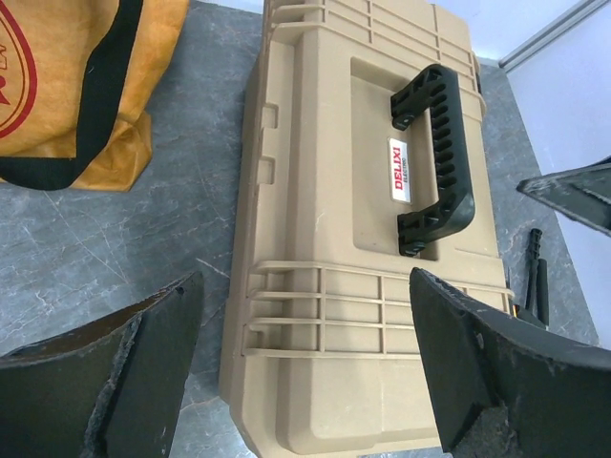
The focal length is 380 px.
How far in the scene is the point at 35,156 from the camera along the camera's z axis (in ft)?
1.078

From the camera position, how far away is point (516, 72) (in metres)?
0.884

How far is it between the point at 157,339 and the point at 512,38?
3.210ft

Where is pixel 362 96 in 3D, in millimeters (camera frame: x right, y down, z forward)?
(45, -119, 333)

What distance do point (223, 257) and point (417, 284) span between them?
33.4 centimetres

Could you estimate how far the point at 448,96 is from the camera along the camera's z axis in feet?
0.932

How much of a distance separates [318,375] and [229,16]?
1.713 feet

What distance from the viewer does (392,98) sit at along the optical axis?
0.345m

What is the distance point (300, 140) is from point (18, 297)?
29.9cm

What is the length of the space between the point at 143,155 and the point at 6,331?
0.691 ft

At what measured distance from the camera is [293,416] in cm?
21.8

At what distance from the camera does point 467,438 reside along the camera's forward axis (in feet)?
0.313

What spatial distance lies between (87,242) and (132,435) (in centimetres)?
34.6

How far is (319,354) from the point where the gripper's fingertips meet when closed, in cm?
9.3

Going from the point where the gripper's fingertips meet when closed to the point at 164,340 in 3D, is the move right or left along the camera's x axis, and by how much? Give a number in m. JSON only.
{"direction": "left", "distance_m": 0.040}

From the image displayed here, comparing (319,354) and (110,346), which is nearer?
(110,346)

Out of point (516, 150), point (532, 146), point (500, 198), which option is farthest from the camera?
point (532, 146)

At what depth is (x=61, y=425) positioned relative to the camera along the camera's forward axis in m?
0.064

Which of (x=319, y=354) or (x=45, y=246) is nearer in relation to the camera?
(x=319, y=354)

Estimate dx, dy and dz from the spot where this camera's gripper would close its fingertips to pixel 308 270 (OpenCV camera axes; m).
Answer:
(0.000, 0.006, 0.093)

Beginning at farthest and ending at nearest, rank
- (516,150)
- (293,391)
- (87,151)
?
1. (516,150)
2. (87,151)
3. (293,391)

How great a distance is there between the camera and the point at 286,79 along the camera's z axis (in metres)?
0.304

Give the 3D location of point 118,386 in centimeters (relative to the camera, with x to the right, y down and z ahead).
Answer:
(-4.3, 3.5, 8.2)

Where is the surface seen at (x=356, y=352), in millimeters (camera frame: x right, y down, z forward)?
(29, 78, 237)

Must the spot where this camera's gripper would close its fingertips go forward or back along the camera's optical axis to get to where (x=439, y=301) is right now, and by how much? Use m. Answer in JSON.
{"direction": "back", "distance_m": 0.035}

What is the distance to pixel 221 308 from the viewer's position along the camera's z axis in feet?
1.383
